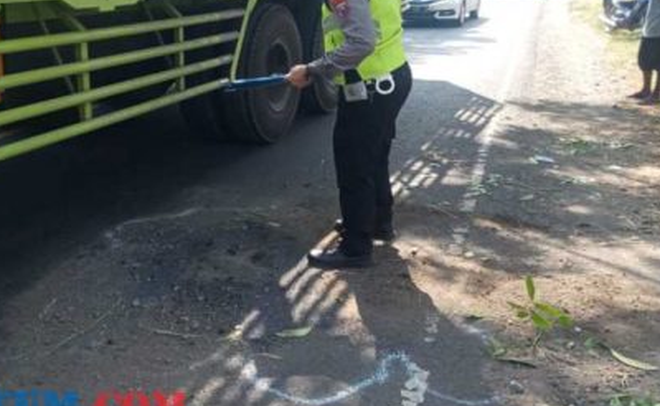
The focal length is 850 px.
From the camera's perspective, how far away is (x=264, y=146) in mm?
6975

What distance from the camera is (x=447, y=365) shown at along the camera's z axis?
11.6 ft

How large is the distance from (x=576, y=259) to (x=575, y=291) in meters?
0.47

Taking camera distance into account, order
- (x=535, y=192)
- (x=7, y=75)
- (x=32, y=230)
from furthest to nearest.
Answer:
(x=535, y=192) → (x=32, y=230) → (x=7, y=75)

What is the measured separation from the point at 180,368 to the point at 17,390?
628 mm

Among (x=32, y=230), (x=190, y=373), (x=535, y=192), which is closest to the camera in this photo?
(x=190, y=373)

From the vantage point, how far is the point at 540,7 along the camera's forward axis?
25.3 m

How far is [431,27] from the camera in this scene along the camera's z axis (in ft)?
58.4

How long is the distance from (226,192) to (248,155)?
40.3 inches

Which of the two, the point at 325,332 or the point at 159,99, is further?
the point at 159,99

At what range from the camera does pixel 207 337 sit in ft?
12.2

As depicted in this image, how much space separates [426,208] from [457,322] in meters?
1.68

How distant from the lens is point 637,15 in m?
12.5

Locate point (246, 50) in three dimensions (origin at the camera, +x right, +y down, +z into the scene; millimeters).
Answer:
(-619, -1135, 6300)

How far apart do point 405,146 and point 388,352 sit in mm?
3714

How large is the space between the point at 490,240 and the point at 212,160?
2472 mm

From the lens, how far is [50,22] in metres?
4.44

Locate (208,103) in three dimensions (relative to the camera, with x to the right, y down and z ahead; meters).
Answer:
(-0.95, -0.78, 6.65)

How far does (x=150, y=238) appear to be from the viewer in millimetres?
4813

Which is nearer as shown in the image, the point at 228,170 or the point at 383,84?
the point at 383,84

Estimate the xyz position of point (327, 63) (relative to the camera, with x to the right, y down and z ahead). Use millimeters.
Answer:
(-12, -687, 4195)

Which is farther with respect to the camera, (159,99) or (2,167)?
(2,167)

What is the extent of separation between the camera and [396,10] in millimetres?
4403
